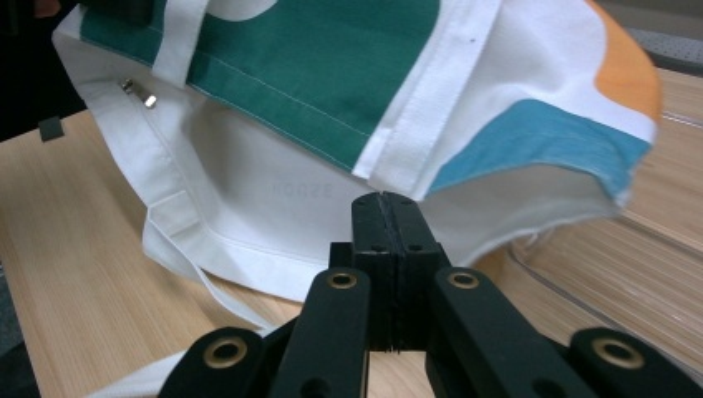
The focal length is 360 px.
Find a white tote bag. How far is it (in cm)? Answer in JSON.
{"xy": [279, 106], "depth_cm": 21.3}
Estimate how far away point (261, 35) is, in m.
0.220
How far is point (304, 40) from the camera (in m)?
0.215
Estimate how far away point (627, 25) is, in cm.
117.4
